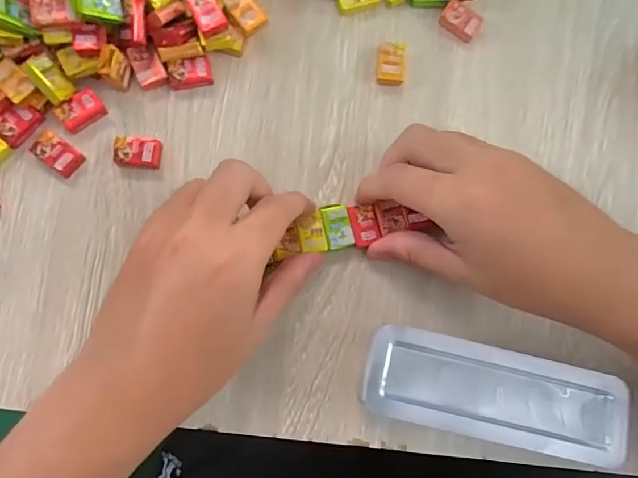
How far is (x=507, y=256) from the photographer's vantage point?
0.23 m

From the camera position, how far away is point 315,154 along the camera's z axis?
295 mm

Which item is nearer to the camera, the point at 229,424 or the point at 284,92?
the point at 229,424

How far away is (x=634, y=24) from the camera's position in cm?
32.2

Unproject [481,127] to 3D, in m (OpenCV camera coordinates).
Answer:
(0.108, -0.074, 0.301)

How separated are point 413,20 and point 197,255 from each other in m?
0.22

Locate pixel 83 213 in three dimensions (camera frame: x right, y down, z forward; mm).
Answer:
(-143, -15, 286)

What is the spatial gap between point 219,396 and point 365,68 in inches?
8.92

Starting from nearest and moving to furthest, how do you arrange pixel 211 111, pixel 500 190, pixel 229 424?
pixel 500 190
pixel 229 424
pixel 211 111

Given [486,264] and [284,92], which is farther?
[284,92]

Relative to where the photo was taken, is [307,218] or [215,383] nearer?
[215,383]

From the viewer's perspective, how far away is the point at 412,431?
27.0 cm

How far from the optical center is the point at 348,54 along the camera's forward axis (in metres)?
0.30

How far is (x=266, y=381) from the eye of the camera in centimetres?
27.1

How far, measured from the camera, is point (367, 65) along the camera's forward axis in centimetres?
30.5

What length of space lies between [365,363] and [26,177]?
235 millimetres

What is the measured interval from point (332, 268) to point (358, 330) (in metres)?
0.04

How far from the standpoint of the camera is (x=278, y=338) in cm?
27.6

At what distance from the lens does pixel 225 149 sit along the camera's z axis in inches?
11.56

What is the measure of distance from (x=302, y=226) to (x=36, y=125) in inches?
6.79

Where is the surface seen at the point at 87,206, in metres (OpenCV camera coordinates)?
(-0.140, -0.019, 0.286)

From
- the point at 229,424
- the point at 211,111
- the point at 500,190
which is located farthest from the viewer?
the point at 211,111

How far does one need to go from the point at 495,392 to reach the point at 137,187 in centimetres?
24.5
